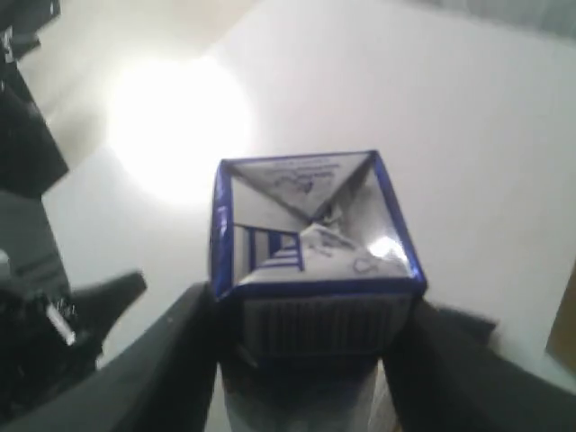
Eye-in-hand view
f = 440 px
> Need the farther of the spot at 495,22 and the spot at 526,345 from the camera.
the spot at 495,22
> Need the farther of the spot at 486,331 and the spot at 289,94 from the camera.
the spot at 289,94
> Need the farther of the spot at 193,187 and the spot at 393,340 from the camera.
the spot at 193,187
> Let me know the depth of the spot at 120,189.
~31.8 in
> Could you tell me how far apart the spot at 193,187 and the spot at 486,331 really are?
~18.3 in
> distance from the spot at 289,94 to the spot at 120,189?
~13.9 in
